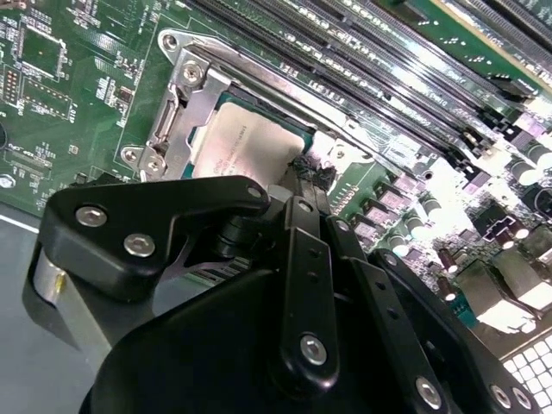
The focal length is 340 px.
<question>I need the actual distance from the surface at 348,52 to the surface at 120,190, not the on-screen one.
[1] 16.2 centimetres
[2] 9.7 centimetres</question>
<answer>[2]</answer>
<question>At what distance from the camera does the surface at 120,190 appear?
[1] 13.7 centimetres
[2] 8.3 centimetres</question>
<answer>[2]</answer>
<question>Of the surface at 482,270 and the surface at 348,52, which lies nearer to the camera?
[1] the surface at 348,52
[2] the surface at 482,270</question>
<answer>[1]</answer>
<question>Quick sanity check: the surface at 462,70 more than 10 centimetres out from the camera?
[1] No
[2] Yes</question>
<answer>[2]</answer>
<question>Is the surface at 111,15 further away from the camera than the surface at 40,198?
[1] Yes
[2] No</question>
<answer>[2]</answer>
